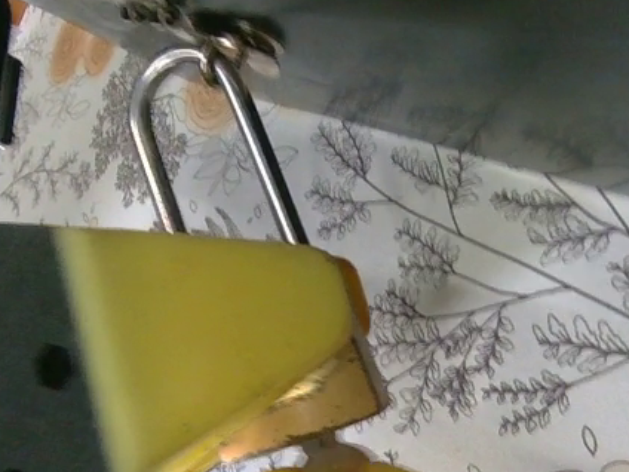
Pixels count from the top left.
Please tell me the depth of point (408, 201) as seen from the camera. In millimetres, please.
141 millimetres.

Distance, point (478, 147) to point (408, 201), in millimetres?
25 millimetres.

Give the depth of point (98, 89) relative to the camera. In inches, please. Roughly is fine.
11 inches.

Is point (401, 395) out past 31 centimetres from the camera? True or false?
False.

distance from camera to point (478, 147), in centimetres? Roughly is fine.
12 centimetres.

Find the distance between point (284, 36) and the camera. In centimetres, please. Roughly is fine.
10 centimetres.

